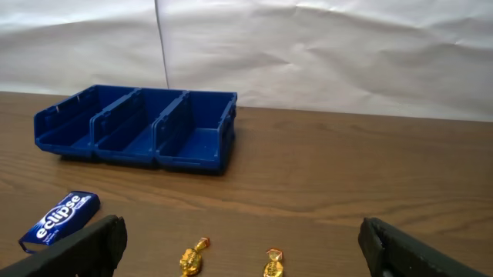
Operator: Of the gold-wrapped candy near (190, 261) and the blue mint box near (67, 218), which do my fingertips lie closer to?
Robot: The gold-wrapped candy.
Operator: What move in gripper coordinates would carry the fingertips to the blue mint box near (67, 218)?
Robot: 0.206 m left, 0.139 m down, 0.133 m forward.
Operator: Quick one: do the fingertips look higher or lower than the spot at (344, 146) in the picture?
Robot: Lower.
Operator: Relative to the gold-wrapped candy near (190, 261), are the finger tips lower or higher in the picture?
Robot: Higher.
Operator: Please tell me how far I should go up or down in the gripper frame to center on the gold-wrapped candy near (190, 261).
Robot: 0.156 m down.
